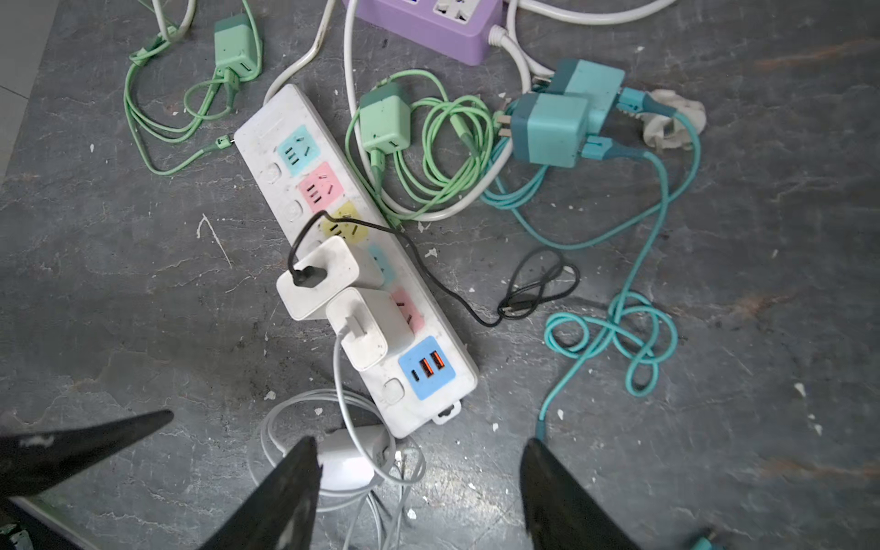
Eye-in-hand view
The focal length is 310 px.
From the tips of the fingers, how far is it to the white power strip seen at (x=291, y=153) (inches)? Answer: Looks like 10.4 inches.
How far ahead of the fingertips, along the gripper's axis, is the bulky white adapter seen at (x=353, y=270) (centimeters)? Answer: About 11.2 centimeters along the axis.
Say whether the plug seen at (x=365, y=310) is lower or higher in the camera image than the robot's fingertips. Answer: The plug seen at (x=365, y=310) is higher in the camera image.
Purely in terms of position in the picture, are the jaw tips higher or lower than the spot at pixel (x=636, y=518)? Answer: In the picture, the jaw tips appear higher than the spot at pixel (x=636, y=518).
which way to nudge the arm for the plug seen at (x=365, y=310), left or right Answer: left
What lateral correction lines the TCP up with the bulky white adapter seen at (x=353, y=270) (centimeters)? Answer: It's 4.1 centimeters left.
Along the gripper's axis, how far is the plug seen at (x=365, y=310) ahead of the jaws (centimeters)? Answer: Roughly 9.5 centimeters ahead of the tips.
